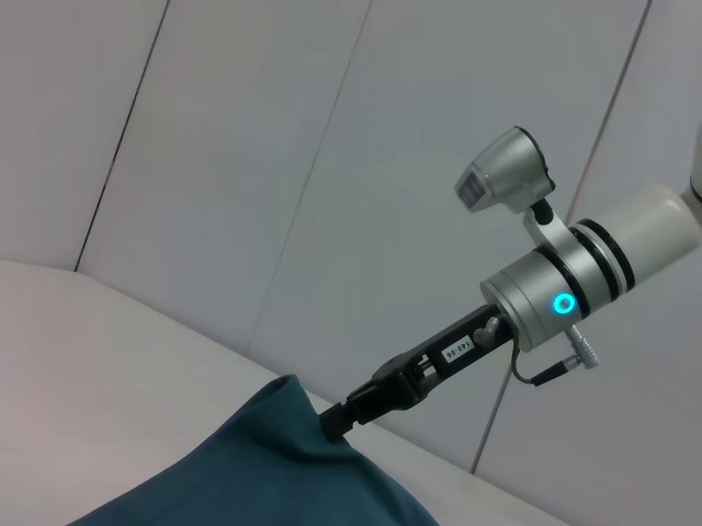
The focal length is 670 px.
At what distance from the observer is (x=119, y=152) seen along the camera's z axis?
1204mm

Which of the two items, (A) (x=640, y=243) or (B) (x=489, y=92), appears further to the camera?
(B) (x=489, y=92)

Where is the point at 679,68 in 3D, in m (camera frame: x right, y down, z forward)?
(0.408, -0.243, 0.821)

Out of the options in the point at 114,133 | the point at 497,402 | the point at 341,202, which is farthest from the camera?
the point at 114,133

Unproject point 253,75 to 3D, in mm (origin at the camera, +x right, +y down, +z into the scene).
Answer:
(-148, -317, 1104)

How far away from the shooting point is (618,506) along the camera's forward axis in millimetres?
792

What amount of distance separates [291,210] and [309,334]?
197 millimetres

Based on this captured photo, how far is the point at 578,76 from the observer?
2.866ft

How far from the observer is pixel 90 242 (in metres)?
1.212

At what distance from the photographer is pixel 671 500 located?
0.768 metres

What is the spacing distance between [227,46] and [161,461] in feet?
2.599

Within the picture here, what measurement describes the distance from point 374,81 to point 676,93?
40.8cm

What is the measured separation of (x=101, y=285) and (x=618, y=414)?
2.762ft

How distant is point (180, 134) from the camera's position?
1157 mm

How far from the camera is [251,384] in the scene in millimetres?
892

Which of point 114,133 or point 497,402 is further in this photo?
point 114,133

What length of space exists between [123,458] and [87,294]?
23.27 inches

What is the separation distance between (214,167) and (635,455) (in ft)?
2.480

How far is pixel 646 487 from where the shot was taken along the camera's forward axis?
0.782 metres

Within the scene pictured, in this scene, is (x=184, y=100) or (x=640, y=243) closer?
(x=640, y=243)

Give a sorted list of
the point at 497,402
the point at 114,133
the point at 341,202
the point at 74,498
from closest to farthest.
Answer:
the point at 74,498, the point at 497,402, the point at 341,202, the point at 114,133

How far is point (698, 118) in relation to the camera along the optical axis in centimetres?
80.5

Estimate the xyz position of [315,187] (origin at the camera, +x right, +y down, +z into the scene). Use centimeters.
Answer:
(-4.4, -12.3, 103.1)
